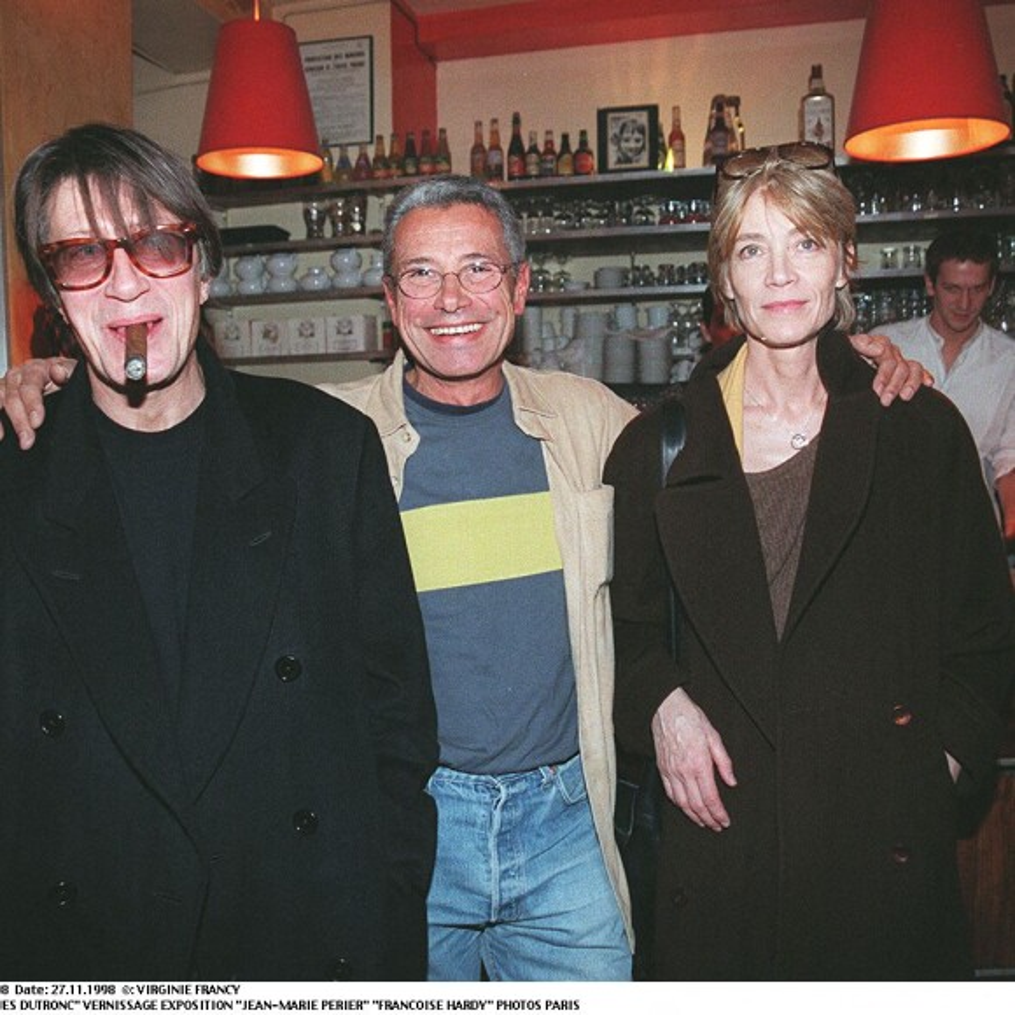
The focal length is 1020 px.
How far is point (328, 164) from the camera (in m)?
5.875
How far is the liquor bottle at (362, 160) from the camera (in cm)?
575.0
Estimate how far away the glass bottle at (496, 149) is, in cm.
564.5
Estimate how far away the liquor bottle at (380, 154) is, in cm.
568.0
